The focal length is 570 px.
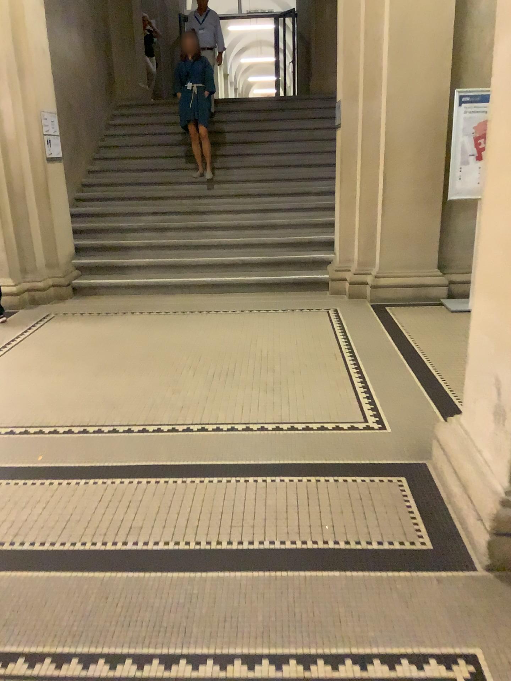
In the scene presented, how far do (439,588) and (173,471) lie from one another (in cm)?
125

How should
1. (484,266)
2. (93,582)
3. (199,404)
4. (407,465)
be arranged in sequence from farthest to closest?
(199,404) → (407,465) → (484,266) → (93,582)

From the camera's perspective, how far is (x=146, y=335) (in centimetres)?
461

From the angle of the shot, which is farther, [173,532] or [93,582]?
[173,532]

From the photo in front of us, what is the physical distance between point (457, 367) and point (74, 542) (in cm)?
259

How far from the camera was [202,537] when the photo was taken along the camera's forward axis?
215 centimetres

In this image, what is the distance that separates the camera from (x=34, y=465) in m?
2.69

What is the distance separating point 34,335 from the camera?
470cm

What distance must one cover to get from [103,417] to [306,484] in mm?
1299

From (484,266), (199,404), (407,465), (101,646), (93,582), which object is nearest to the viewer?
(101,646)

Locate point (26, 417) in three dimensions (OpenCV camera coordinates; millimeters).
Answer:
(-1289, 479, 3219)

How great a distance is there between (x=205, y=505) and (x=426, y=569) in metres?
0.89

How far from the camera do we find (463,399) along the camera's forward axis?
2389 mm

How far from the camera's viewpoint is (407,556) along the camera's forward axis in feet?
6.60

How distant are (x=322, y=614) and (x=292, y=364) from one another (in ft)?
7.20

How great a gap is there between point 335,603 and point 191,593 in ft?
1.55

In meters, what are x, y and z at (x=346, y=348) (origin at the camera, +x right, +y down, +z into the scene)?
(0.67, 0.11, 4.14)

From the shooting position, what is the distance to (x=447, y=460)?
240 cm

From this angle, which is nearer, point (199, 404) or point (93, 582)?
point (93, 582)

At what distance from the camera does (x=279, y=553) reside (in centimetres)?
205

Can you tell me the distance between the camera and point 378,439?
2.83 meters

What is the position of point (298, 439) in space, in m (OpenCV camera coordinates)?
(0.22, 0.53, 2.86)
